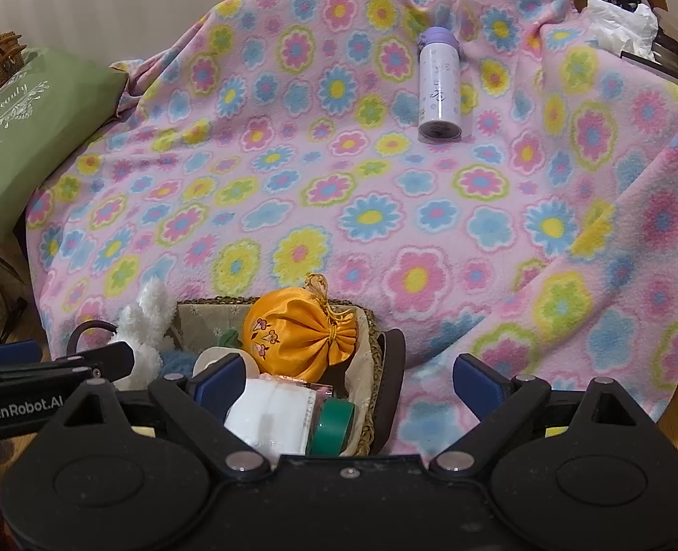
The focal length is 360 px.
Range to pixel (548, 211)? The distance from the camera to pixel (548, 211) is 33.3 cm.
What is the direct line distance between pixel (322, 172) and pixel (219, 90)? The vector from pixel (322, 172) to pixel (219, 90) has a length of 29.0 cm.
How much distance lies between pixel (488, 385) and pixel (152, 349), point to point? In the real scene, pixel (488, 385) and pixel (152, 349) are separated by 27.0 cm, point to point.
